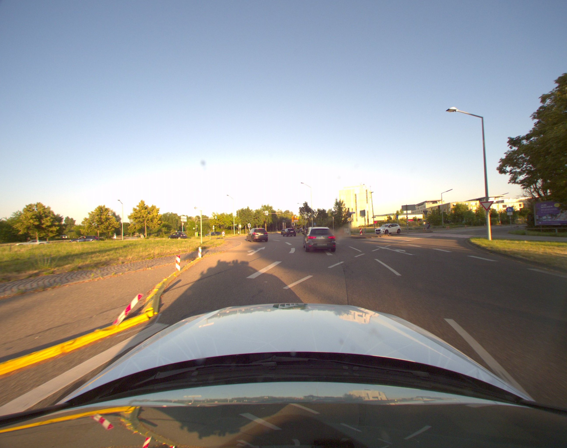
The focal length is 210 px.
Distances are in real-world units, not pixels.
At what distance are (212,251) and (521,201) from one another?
34419 millimetres

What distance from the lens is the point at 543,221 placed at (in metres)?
23.5

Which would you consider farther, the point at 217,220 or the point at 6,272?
the point at 217,220

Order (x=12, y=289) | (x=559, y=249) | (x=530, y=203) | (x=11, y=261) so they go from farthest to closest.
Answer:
(x=530, y=203)
(x=559, y=249)
(x=11, y=261)
(x=12, y=289)

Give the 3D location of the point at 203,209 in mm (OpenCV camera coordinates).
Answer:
(-6800, -1086, 17125)

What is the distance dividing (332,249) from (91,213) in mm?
66954

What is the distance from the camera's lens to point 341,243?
17445 mm

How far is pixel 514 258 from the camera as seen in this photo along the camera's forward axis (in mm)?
8482

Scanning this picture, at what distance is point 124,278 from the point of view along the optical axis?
6320mm

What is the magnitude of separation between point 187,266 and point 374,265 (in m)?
6.84

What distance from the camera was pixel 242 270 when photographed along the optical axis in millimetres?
7186

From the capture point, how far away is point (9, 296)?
487 centimetres

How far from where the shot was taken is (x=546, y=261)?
7267 mm

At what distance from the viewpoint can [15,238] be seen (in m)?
65.8

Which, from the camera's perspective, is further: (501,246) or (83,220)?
(83,220)

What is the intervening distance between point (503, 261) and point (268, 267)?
880cm

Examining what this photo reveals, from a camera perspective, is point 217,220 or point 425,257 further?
point 217,220

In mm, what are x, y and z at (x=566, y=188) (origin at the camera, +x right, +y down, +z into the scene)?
(13935, -1696, 10607)

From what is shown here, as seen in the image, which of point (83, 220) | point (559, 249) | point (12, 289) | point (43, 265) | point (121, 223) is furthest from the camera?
point (121, 223)

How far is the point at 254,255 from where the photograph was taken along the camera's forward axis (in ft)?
36.3

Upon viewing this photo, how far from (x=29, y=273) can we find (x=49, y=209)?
7107 centimetres

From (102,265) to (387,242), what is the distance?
1747cm

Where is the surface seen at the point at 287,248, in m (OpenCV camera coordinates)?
(0.04, 1.72, 14.51)
